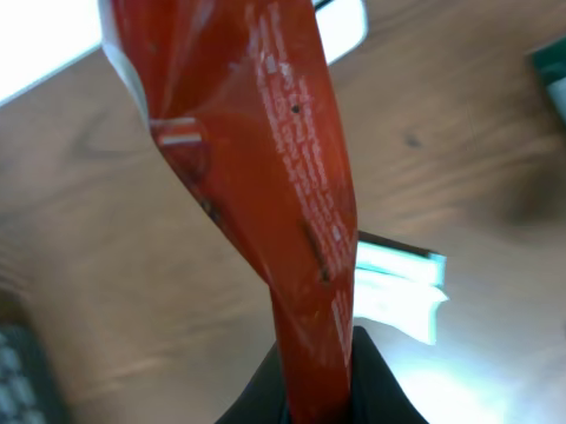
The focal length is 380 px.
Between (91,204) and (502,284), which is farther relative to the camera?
(91,204)

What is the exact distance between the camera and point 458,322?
373 mm

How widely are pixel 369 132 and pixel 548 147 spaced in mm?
183

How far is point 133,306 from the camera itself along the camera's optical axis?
0.435 metres

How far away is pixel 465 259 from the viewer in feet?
1.229

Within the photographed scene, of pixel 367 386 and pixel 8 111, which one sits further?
pixel 8 111

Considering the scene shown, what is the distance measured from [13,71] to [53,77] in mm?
37

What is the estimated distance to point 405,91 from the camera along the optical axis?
1.294 feet

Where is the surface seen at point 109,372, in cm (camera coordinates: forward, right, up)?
(43.6, -18.9, -17.7)

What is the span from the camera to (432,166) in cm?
38.5

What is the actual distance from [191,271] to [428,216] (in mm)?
259

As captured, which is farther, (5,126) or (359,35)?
(5,126)

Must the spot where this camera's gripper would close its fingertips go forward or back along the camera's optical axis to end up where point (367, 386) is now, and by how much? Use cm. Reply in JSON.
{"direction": "back", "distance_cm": 3.1}

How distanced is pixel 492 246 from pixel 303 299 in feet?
1.225

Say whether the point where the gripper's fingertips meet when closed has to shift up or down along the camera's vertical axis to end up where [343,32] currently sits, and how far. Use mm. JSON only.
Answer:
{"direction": "up", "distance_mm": 211}

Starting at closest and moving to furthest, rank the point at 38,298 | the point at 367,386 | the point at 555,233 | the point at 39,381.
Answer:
the point at 367,386
the point at 555,233
the point at 39,381
the point at 38,298

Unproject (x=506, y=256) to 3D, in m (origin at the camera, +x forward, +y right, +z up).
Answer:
(0.367, 0.226, -0.045)

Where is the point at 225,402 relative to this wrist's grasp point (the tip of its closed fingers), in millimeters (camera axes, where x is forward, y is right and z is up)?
(316, -67, -168)

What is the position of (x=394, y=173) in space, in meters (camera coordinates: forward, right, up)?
(0.392, 0.117, 0.040)

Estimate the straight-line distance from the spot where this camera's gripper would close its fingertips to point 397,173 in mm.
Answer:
326

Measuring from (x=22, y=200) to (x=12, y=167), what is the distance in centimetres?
4.1

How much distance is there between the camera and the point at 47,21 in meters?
0.402

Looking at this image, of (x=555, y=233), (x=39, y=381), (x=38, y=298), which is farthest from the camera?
(x=38, y=298)

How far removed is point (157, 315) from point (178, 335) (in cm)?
3.2

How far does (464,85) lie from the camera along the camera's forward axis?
384mm

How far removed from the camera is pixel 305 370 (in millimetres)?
64

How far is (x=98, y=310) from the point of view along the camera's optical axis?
0.442m
